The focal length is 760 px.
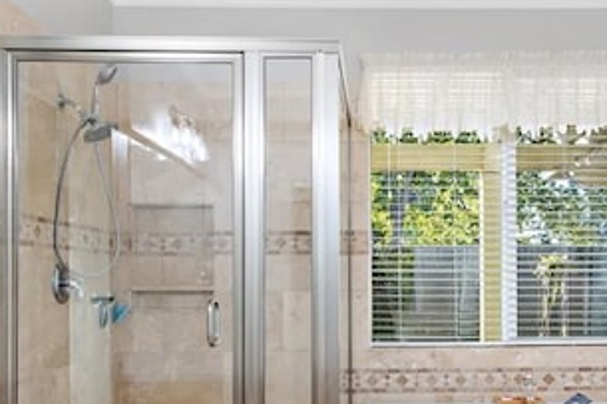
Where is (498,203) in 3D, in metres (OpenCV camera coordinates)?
(0.94, 0.01, 3.59)

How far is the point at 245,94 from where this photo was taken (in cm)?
253

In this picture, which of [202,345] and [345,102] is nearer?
[202,345]

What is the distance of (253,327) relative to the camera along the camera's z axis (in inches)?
96.5

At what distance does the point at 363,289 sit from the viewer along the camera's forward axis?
11.6 ft

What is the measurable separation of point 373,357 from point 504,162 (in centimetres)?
113

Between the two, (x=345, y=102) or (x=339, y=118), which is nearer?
(x=339, y=118)

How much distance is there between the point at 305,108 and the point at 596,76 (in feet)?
5.37

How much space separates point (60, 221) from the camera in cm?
262

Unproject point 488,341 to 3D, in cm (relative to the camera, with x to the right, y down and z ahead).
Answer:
(89, 67, 351)

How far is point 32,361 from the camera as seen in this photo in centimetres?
256

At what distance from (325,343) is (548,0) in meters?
2.05

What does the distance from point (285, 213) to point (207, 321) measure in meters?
0.44

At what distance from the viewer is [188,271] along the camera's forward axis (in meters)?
2.52

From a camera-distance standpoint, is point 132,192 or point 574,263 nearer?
point 132,192

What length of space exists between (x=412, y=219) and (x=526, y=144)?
66 centimetres

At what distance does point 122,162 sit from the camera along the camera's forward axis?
8.55 ft

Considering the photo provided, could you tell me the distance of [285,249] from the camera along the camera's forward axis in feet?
8.06

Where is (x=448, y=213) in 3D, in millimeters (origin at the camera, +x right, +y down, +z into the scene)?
(700, 58, 3595)

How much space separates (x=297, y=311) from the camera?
8.01 feet

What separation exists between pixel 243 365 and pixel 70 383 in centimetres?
62
